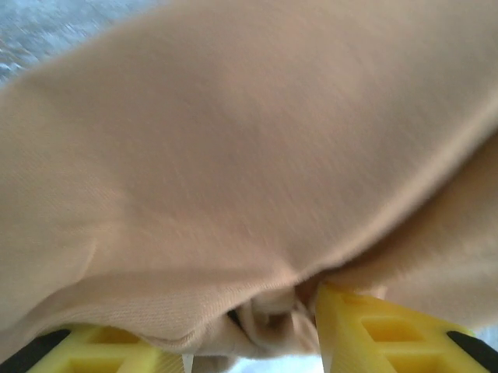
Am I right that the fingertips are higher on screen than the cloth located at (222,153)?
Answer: No.
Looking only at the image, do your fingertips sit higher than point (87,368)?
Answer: Yes.
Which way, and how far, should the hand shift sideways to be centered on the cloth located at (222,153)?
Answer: Left: 0.8 centimetres.
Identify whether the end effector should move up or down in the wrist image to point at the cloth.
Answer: Up.
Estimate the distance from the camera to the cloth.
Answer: 6.5 centimetres.
